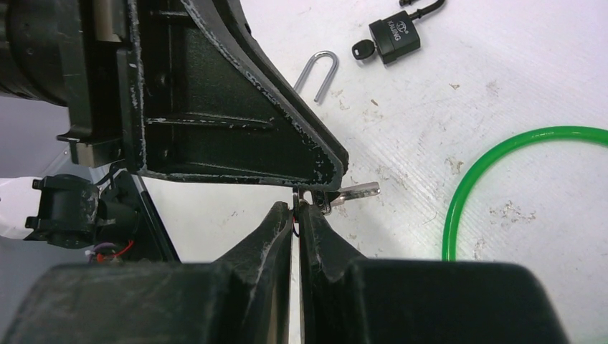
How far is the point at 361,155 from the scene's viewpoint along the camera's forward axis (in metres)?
0.38

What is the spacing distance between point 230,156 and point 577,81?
36.1 cm

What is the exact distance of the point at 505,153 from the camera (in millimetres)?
309

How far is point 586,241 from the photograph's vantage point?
27.0 centimetres

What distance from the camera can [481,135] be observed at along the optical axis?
0.33 meters

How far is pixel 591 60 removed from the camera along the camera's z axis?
30.6 cm

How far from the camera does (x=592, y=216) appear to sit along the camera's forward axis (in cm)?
27.3

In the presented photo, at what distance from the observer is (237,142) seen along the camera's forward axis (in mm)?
128

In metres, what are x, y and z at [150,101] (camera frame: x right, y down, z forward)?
(-0.057, -0.026, 0.116)

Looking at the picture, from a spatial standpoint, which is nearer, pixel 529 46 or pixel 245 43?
pixel 245 43

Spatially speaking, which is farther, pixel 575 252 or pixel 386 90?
pixel 386 90

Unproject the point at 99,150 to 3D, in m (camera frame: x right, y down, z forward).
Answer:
(-0.074, -0.008, 0.112)

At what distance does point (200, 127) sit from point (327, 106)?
0.31m

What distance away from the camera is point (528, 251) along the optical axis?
285mm

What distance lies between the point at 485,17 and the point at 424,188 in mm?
218

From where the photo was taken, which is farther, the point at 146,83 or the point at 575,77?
the point at 575,77

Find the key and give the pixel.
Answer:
(355, 190)

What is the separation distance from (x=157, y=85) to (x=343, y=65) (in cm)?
34.6
